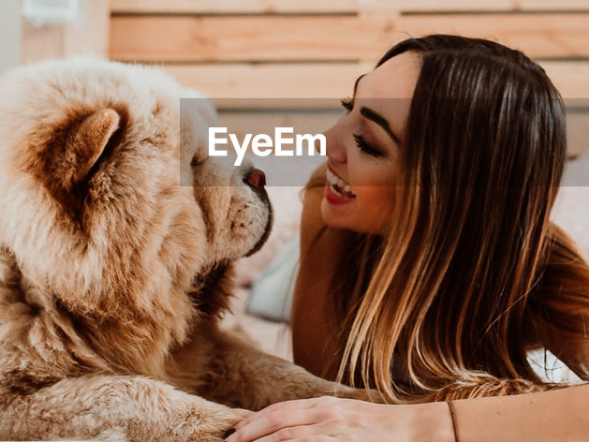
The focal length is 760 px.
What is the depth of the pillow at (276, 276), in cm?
197.2
